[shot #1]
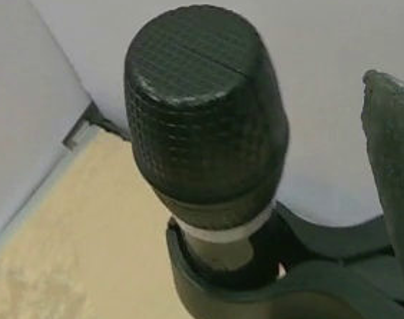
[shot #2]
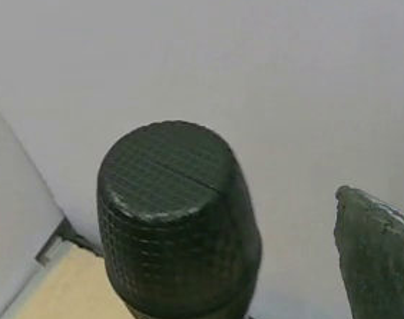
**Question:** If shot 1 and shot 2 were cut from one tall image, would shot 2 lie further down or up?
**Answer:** Up

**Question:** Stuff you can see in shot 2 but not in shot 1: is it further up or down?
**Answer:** Up

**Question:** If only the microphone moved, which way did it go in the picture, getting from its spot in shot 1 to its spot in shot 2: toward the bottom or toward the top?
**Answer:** Toward the bottom

